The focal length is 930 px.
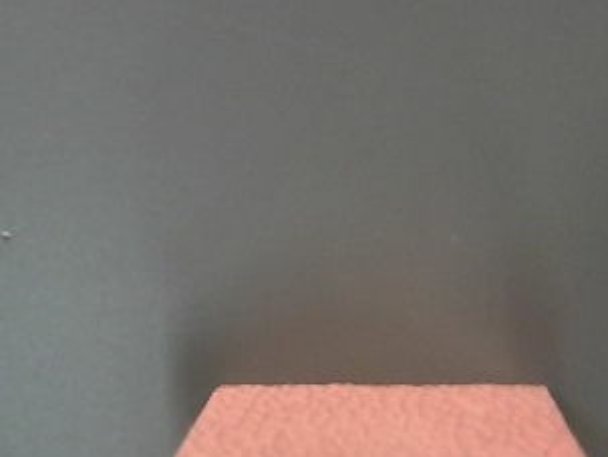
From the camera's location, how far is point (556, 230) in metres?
0.163

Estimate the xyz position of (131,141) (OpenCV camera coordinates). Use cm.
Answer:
(-3.1, -1.6, 16.6)

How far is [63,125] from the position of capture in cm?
16.7

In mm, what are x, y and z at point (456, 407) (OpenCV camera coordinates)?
(26, 30, 158)

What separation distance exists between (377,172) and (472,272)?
2.5 cm

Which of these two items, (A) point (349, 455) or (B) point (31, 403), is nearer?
(A) point (349, 455)

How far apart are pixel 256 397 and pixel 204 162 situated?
4.3 cm

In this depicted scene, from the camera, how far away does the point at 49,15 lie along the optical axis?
164 millimetres

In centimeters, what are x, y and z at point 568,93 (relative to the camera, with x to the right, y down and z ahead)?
(4.6, -2.3, 16.0)

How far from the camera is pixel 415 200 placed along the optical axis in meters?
0.164

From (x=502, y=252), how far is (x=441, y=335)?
0.018 metres

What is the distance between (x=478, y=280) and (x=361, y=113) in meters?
0.036

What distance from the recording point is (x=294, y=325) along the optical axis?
169 millimetres

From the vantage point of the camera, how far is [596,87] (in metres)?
0.159

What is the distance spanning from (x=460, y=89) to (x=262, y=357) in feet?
0.195

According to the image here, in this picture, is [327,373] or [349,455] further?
[327,373]

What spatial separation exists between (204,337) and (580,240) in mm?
69

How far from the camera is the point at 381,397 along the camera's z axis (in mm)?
163

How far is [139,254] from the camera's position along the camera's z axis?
0.169 meters

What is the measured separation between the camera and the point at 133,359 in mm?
171

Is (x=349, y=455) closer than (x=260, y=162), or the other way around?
(x=349, y=455)
